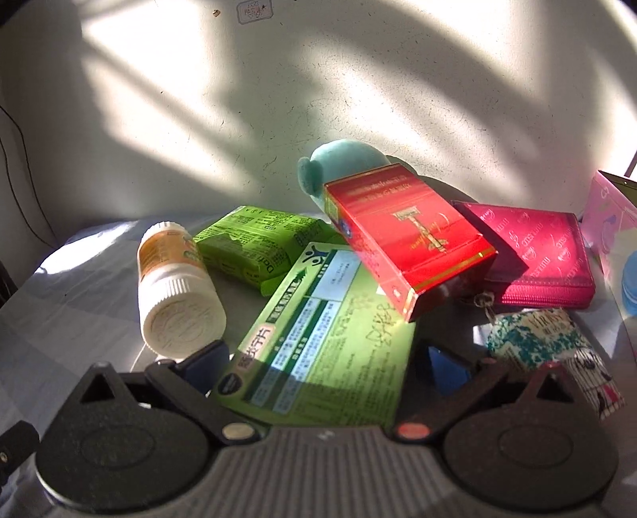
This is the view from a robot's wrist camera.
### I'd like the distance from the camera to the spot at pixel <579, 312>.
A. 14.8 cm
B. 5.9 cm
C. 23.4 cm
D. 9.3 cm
A. 14.8 cm

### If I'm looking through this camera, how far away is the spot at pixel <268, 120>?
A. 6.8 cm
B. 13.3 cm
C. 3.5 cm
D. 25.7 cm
D. 25.7 cm

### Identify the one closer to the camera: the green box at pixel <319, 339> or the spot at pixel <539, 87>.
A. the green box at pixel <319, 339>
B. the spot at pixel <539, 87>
A. the green box at pixel <319, 339>

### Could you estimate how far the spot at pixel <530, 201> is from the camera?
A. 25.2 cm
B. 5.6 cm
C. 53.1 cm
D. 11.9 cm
A. 25.2 cm

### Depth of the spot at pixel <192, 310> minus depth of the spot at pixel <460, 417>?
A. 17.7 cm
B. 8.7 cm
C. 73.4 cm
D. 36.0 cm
B. 8.7 cm

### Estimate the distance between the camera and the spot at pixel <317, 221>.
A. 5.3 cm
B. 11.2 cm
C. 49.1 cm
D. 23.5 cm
D. 23.5 cm

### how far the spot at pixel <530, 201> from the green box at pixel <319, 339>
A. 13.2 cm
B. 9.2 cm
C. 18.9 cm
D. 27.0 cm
D. 27.0 cm

